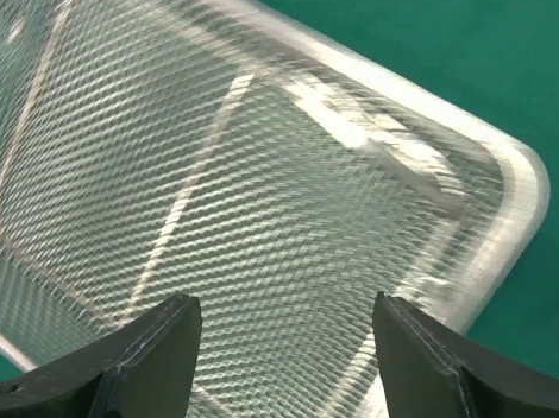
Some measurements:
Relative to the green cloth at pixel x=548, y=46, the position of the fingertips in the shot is lower.
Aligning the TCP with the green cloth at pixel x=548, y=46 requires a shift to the right.
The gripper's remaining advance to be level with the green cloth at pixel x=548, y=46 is 149 millimetres.
